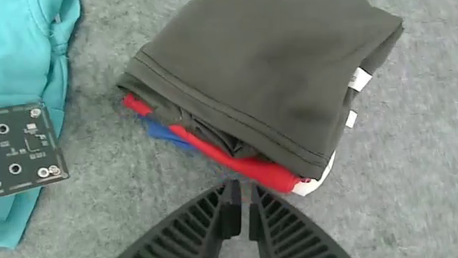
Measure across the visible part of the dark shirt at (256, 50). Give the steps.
Physical size ≈ 14.1 cm
Opposite edges: (182, 8), (349, 103)
Size in the image = √((349 − 182)² + (103 − 8)²) = 192 px
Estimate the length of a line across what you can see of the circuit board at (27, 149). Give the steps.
Physical size ≈ 3.7 cm
Opposite edges: (20, 106), (34, 186)
Size in the image = √((34 − 20)² + (186 − 106)²) = 81 px
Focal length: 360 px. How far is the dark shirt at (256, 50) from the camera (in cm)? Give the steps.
Distance = focal length × physical size ÷ size in the image = 360 × 14.1 ÷ 192 = 26.4 cm
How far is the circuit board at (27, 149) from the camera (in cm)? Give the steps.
Distance = focal length × physical size ÷ size in the image = 360 × 3.7 ÷ 81 = 16.4 cm
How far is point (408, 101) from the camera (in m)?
0.370
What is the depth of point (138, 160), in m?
0.289
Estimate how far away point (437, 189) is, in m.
0.356
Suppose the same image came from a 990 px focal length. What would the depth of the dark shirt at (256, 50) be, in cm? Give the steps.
Distance = focal length × physical size ÷ size in the image = 990 × 14.1 ÷ 192 = 72.7 cm
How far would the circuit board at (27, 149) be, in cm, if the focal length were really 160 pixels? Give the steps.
Distance = focal length × physical size ÷ size in the image = 160 × 3.7 ÷ 81 = 7.3 cm
